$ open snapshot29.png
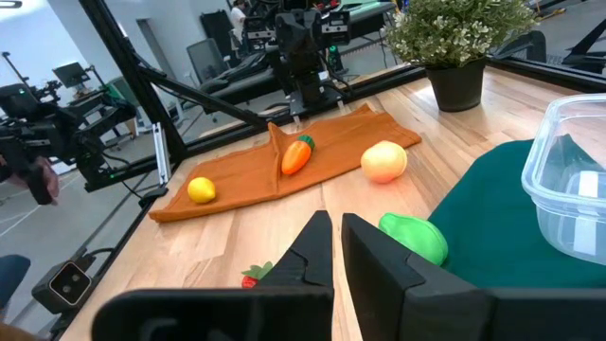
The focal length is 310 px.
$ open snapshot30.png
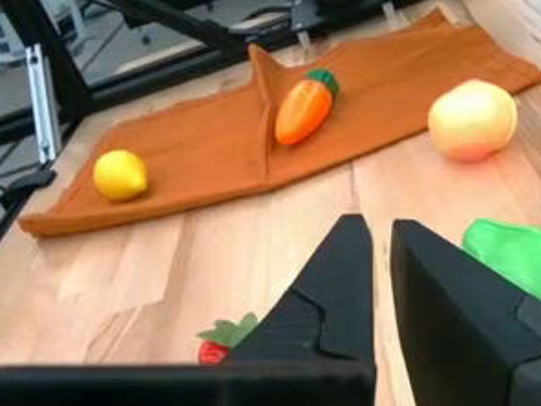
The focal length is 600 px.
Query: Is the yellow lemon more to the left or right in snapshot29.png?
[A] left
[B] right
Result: A
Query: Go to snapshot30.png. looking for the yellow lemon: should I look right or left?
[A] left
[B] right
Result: A
